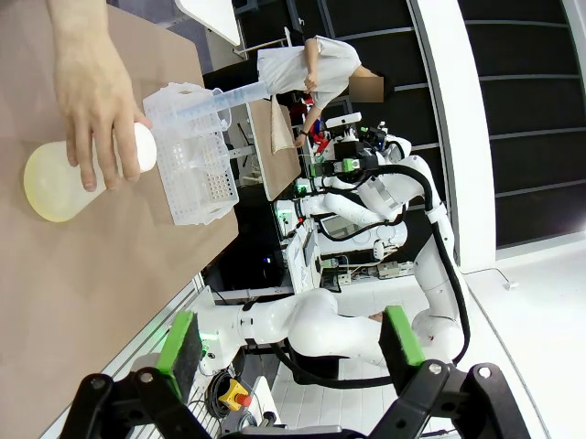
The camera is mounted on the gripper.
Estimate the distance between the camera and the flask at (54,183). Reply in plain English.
Around 0.35 metres.
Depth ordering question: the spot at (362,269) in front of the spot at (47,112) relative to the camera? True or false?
false
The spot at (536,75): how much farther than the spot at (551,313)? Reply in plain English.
0.70 metres behind.
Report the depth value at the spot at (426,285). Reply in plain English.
Looks like 0.75 metres.
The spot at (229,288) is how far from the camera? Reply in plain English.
I'd estimate 2.72 metres.
